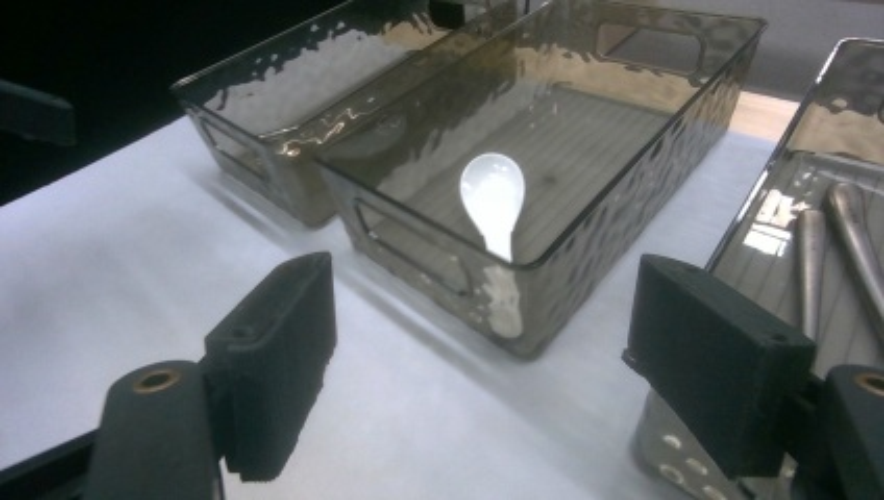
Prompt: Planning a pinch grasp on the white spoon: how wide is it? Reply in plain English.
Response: That'd be about 3.9 centimetres.

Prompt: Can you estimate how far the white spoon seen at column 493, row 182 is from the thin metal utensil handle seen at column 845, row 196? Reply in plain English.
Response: They're about 20.9 centimetres apart.

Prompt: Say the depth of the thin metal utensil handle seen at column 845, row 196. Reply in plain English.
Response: Its depth is about 26.8 centimetres.

